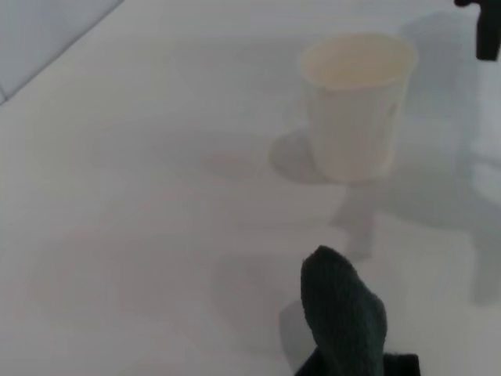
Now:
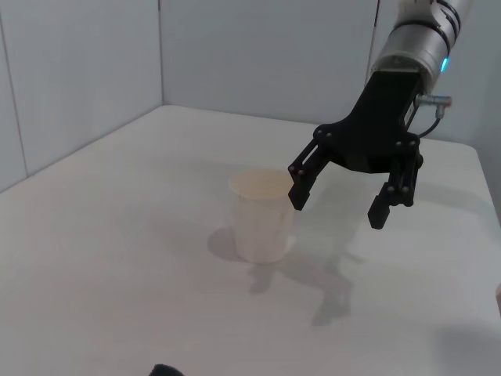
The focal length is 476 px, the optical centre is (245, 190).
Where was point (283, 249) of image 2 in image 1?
[389, 156]
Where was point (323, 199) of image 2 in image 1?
[416, 65]
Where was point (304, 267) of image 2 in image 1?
[425, 178]
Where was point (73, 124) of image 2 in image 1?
[50, 16]
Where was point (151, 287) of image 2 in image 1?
[207, 248]
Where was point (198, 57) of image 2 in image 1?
out of view
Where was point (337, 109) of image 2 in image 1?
out of view
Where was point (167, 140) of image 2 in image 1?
[178, 17]
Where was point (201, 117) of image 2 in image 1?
out of view
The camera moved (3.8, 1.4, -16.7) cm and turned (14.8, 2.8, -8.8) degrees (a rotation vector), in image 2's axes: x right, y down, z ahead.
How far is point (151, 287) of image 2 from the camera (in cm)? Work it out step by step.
Match in image 1: (207, 248)
Lens distortion: small
Corrected for the turn = (207, 248) rotated by (-14.8, -2.8, 8.8) degrees = (161, 371)
Parallax in y = 371 - 287 = 84 px
Pixels from centre = 371 - 190 = 181 px
Depth = (focal length * move down - pixels from centre * move ahead) / parallax = (476 * 1.4 - 181 * (-16.7)) / 84 = (666.4 - (-3022.7)) / 84 = 3689.1 / 84 = 43.9 cm
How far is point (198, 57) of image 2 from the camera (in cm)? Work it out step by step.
Match in image 1: out of view, so can't triangulate
Depth ≈ 90.2 cm
